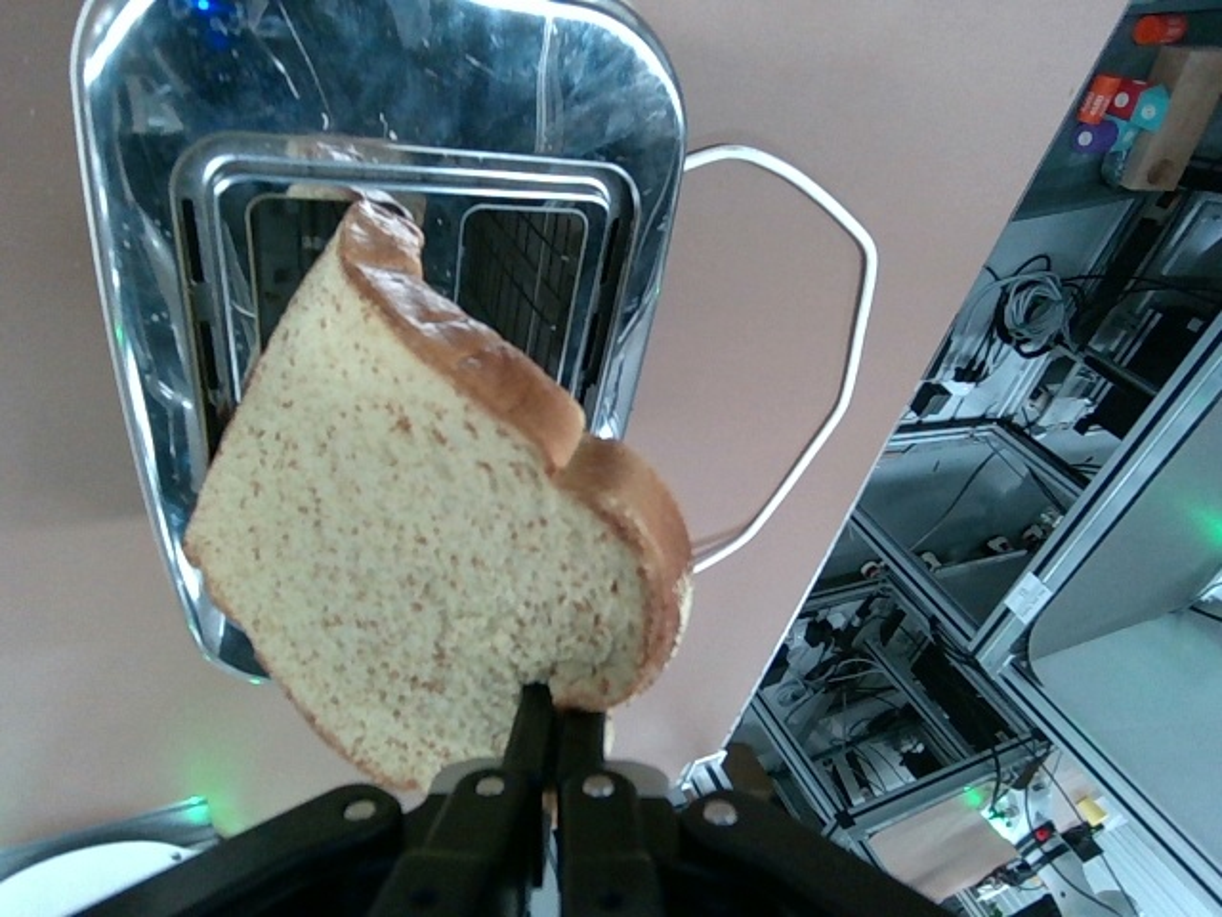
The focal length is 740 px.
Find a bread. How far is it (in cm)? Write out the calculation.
Position in the image: (421, 574)
Opposite edges: (256, 362), (589, 710)
Apparent span = √((589 − 256)² + (710 − 362)²) = 482 px
True span ≈ 10.6 cm
Depth = focal length × true span ÷ apparent span = 740 × 10.6 ÷ 482 = 16.3 cm
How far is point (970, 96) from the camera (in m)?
0.473
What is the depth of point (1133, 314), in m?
1.987
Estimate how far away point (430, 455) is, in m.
0.143
